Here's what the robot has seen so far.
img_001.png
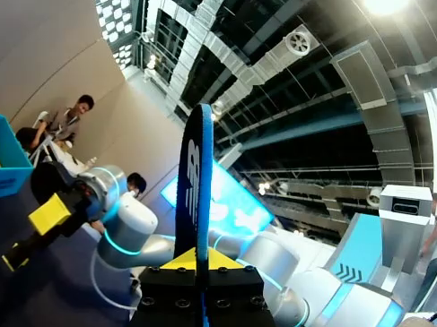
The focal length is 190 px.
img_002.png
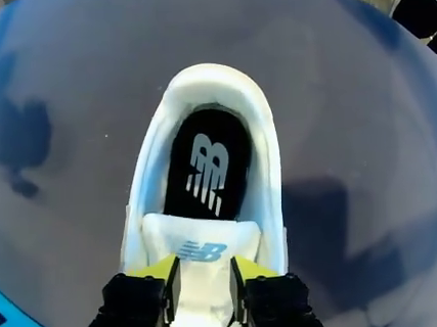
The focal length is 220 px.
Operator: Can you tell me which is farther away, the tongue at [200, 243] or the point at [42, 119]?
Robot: The point at [42, 119]
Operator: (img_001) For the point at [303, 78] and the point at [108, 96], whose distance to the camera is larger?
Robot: The point at [303, 78]
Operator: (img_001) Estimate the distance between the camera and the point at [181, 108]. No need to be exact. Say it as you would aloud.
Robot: Twenty-six feet
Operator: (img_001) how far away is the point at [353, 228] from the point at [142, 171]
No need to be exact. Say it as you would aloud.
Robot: Nine feet
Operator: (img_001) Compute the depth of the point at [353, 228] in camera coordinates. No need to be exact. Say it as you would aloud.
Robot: Six feet
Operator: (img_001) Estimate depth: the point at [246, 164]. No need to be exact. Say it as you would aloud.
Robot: Twenty-seven feet
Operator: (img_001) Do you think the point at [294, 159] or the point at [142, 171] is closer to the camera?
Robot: The point at [142, 171]
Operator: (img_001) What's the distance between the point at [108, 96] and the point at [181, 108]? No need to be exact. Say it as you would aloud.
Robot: Nineteen feet
